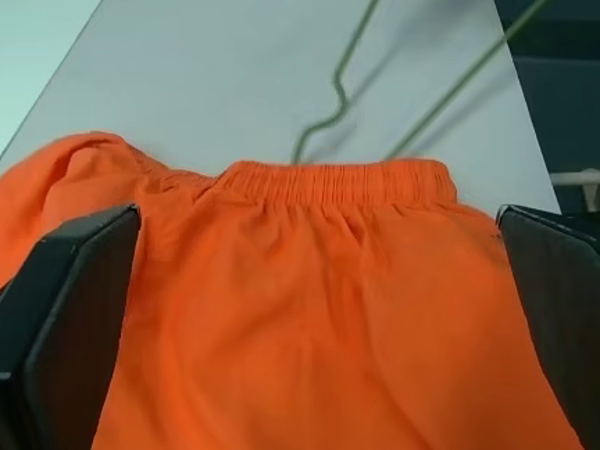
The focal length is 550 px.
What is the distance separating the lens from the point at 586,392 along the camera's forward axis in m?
0.08

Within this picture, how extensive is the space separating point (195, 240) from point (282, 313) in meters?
0.07

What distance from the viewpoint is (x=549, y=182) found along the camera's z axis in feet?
0.94

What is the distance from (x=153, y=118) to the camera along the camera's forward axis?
0.41m

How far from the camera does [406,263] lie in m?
0.26

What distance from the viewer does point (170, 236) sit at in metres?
0.29

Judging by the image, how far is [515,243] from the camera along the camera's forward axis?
0.10 meters

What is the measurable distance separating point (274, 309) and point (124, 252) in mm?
166

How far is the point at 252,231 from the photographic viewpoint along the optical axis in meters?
0.29

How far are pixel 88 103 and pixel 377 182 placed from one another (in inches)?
10.86

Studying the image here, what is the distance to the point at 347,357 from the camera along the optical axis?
0.23 metres

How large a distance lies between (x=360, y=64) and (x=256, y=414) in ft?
0.84

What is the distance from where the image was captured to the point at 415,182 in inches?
10.99

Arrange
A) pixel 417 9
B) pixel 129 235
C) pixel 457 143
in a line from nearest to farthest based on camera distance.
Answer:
pixel 129 235 → pixel 457 143 → pixel 417 9

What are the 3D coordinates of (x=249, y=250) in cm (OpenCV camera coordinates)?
(-2.6, 1.3, 28.0)

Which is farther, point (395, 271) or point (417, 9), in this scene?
point (417, 9)

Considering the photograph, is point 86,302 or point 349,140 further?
point 349,140

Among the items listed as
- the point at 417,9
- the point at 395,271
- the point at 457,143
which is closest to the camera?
the point at 395,271

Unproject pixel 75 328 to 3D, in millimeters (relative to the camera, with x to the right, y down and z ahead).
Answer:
(-30, 14, 72)

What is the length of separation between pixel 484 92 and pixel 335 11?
16.0cm

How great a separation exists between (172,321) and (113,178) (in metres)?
0.10

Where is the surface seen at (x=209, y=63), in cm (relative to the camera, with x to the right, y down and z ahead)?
(-7.4, -13.2, 43.8)
